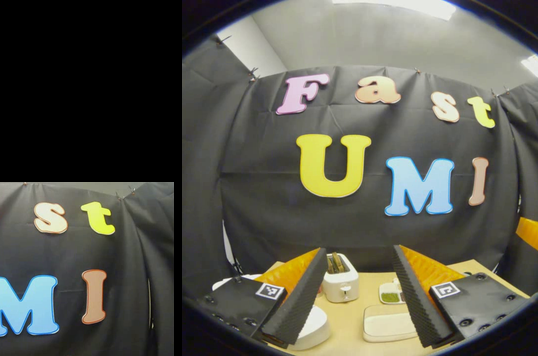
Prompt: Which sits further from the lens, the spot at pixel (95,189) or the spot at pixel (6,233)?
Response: spot at pixel (95,189)

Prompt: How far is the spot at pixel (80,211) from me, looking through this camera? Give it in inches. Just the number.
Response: 38.6

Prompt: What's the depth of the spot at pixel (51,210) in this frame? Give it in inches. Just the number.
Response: 35.0

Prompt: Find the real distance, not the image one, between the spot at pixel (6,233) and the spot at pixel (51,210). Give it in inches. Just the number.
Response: 12.5

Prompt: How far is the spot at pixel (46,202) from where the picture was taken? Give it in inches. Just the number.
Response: 35.4

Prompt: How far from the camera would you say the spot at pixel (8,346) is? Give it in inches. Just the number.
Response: 23.0

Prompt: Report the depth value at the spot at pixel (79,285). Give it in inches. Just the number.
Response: 32.2

